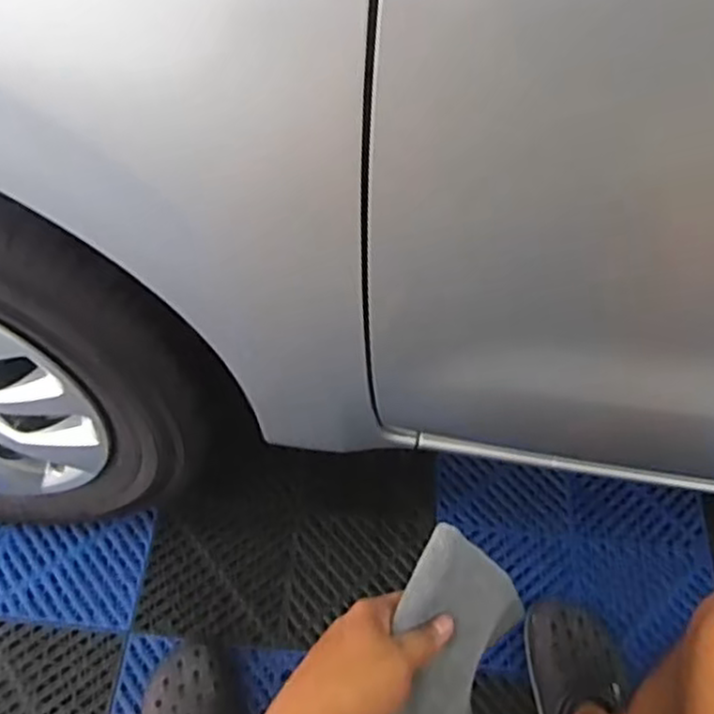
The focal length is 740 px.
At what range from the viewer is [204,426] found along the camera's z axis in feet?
2.603

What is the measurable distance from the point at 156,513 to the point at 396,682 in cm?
68.8

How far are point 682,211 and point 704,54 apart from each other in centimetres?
13.9

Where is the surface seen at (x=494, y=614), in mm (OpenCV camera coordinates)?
(103, 192, 544)

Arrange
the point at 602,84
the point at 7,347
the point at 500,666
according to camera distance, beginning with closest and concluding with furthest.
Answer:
the point at 7,347
the point at 602,84
the point at 500,666

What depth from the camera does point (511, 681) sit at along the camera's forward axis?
94.0 centimetres

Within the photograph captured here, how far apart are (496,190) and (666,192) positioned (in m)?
0.176

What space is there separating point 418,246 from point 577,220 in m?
0.179

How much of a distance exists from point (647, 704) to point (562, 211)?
1.622 ft

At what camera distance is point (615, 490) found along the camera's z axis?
1117 millimetres

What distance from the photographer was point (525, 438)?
87.5cm

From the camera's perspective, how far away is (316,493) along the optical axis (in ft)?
3.611

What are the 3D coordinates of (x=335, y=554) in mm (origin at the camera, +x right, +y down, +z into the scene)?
(-31, 282, 1036)

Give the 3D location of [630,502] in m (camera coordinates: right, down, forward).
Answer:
(0.413, 0.221, 1.119)

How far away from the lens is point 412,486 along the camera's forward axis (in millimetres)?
1115

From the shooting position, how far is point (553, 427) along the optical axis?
86.3cm

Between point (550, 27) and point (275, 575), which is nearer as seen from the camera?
point (550, 27)

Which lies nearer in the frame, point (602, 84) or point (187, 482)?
point (602, 84)

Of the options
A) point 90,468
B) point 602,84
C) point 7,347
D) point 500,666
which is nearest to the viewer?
point 7,347

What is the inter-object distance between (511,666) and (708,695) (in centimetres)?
48.2

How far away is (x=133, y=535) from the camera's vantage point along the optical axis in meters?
1.030

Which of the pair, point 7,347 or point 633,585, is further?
point 633,585

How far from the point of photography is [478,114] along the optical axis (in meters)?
0.825
